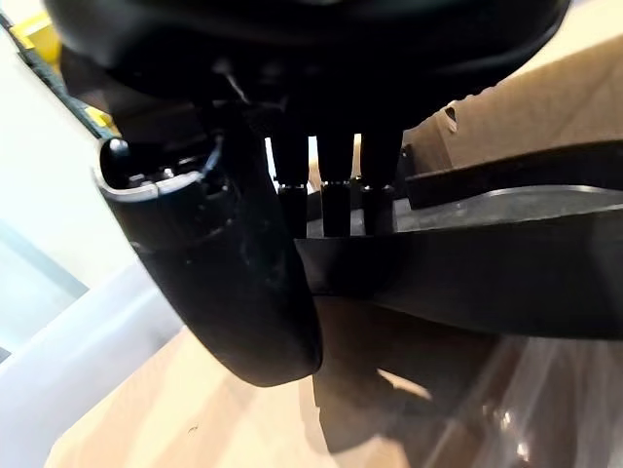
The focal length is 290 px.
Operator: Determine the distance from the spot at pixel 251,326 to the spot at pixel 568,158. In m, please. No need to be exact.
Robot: roughly 0.12 m
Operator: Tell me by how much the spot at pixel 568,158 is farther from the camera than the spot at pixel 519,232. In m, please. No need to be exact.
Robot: roughly 0.04 m
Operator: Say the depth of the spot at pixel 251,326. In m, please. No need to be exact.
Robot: roughly 0.08 m
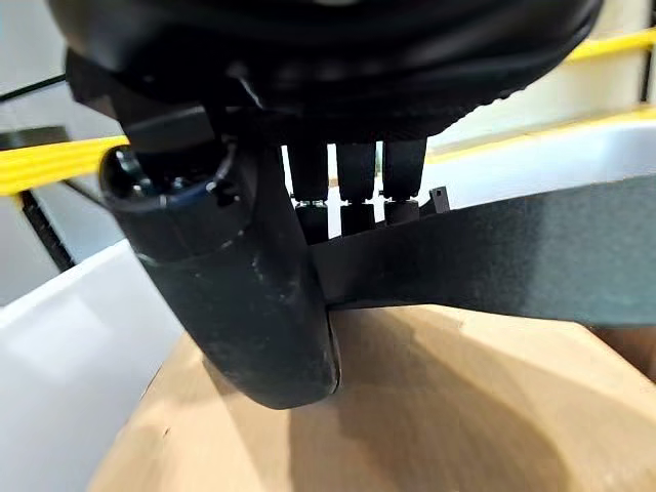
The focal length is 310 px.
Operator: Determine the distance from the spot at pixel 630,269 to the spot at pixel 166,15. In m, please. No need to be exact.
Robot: roughly 0.09 m
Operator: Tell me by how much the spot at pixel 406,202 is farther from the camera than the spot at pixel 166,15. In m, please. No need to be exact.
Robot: roughly 0.09 m
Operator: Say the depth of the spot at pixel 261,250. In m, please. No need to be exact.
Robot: roughly 0.06 m
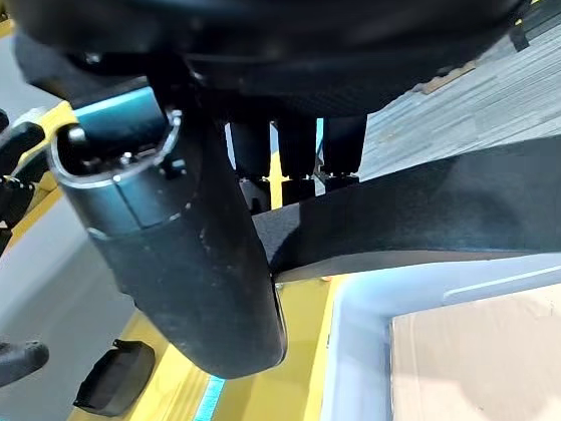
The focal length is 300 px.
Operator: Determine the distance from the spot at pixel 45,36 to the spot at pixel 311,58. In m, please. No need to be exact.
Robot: roughly 0.04 m
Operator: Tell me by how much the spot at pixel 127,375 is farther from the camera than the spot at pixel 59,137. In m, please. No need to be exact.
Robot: roughly 0.52 m
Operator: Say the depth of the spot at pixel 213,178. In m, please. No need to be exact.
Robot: roughly 0.07 m
